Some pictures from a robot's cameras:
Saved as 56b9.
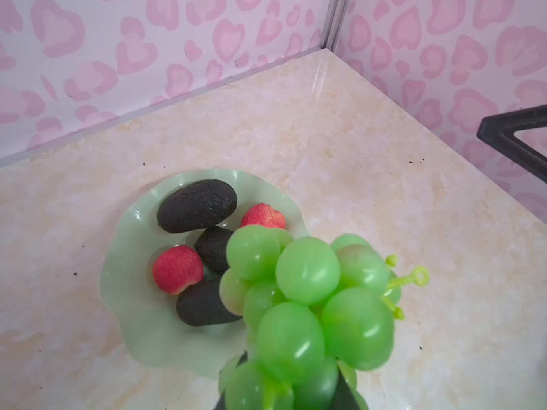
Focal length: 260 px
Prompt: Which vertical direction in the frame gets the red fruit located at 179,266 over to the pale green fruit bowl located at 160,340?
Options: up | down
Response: down

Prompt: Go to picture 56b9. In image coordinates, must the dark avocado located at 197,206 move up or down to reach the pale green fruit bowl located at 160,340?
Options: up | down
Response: down

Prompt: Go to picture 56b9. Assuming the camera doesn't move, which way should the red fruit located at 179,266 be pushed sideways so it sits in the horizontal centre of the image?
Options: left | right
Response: right

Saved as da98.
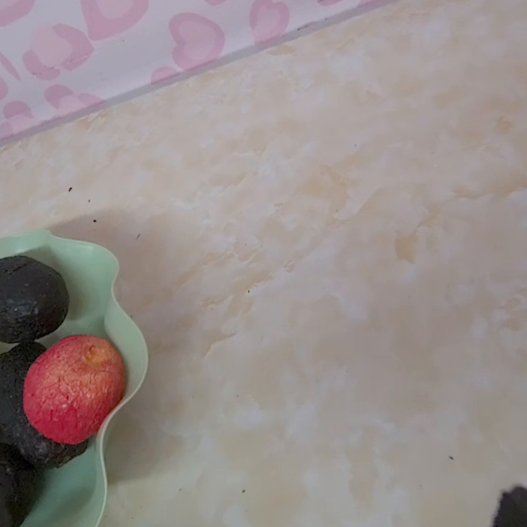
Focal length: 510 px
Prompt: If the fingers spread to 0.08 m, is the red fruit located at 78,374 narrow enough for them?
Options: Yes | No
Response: Yes

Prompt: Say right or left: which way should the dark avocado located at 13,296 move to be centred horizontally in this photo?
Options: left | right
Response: right

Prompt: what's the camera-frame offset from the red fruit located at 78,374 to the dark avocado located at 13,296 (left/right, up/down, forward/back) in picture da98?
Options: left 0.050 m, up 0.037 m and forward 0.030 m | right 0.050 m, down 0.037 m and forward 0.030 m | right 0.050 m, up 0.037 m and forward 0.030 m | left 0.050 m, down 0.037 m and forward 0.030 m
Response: left 0.050 m, up 0.037 m and forward 0.030 m

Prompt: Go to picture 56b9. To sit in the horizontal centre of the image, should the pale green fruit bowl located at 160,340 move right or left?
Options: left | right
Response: right

